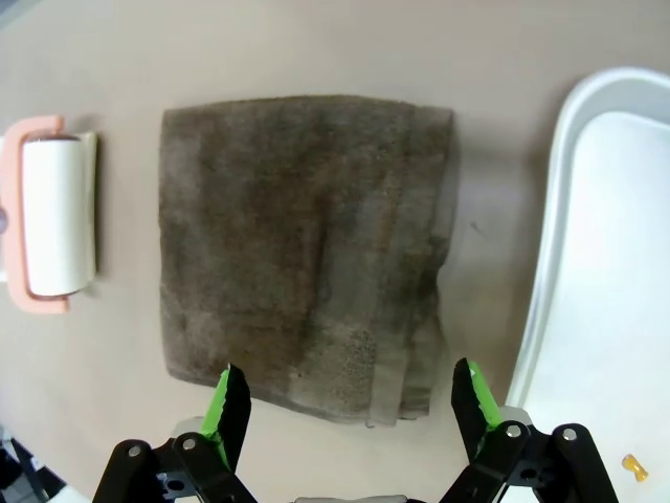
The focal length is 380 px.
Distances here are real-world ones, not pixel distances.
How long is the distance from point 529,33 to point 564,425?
6.77 inches

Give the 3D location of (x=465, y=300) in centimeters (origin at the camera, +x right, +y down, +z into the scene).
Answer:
(6.4, 2.0, 17.9)

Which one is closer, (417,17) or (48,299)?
(417,17)

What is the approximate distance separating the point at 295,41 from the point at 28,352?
41.5 cm

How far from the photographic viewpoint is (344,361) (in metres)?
0.181

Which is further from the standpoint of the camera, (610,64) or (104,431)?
(104,431)

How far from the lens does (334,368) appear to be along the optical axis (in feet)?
0.605

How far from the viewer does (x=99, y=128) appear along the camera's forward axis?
0.232 meters

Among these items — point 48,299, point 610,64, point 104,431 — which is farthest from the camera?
point 104,431

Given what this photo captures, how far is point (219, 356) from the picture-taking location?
0.216m

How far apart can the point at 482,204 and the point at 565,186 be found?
4.2cm

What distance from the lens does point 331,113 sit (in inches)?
6.81

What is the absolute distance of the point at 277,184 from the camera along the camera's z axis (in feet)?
0.619

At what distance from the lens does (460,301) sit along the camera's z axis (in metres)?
0.180

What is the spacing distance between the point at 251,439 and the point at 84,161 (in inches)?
8.83

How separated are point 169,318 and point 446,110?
19.8 cm

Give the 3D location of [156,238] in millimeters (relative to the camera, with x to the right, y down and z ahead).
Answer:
(-116, -14, 229)

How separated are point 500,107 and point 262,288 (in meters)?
0.152

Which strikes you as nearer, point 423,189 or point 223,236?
point 423,189

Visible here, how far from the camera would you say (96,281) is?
0.256 m

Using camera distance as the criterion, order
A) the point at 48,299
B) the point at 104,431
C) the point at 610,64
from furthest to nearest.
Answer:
the point at 104,431 > the point at 48,299 > the point at 610,64

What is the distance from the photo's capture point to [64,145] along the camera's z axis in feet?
0.650

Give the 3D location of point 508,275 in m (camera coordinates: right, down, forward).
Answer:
(0.083, 0.007, 0.171)
